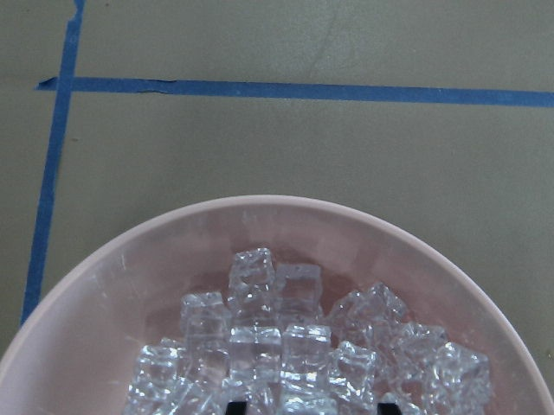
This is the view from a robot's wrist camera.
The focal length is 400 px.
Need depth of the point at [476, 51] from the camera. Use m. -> That's 0.261 m.
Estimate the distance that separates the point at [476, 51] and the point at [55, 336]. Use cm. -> It comes to 28.3 cm.
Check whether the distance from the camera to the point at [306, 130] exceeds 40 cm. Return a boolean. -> false
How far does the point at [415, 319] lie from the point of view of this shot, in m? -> It's 0.183 m away.
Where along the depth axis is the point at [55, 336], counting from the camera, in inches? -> 6.0 in or so.
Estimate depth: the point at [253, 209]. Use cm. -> Depth: 15.0 cm.
